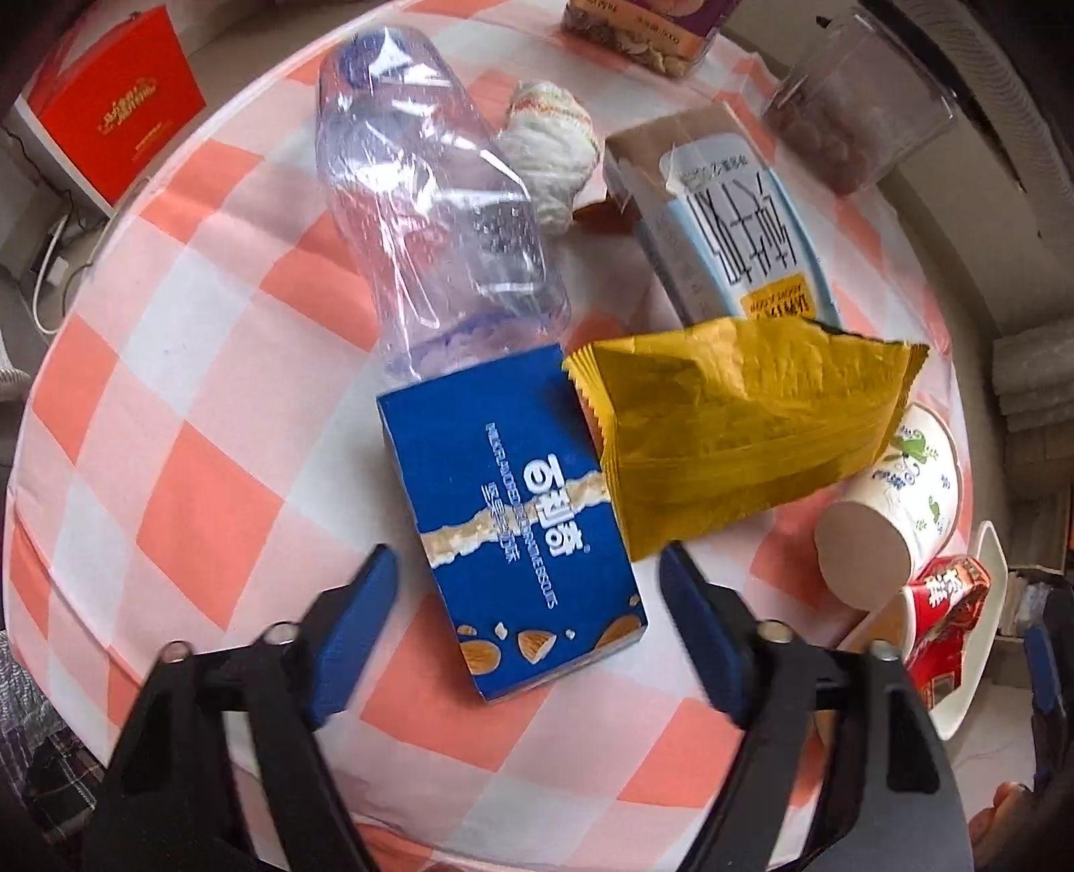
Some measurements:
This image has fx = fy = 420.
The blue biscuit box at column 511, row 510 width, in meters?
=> The blue biscuit box at column 511, row 510 has a width of 0.052m.
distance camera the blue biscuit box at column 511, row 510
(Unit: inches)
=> The blue biscuit box at column 511, row 510 lies at roughly 4.3in from the camera.
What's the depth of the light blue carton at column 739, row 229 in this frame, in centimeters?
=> Relative to the camera, the light blue carton at column 739, row 229 sits at a depth of 10.1cm.
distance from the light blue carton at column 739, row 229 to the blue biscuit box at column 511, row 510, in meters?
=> The segment joining the light blue carton at column 739, row 229 and the blue biscuit box at column 511, row 510 has a length of 0.108m.
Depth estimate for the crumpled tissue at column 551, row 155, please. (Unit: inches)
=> Looking through the camera, the crumpled tissue at column 551, row 155 is about 4.7in away.
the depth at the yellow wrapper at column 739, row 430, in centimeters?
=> The yellow wrapper at column 739, row 430 has a depth from the camera of 10.5cm.
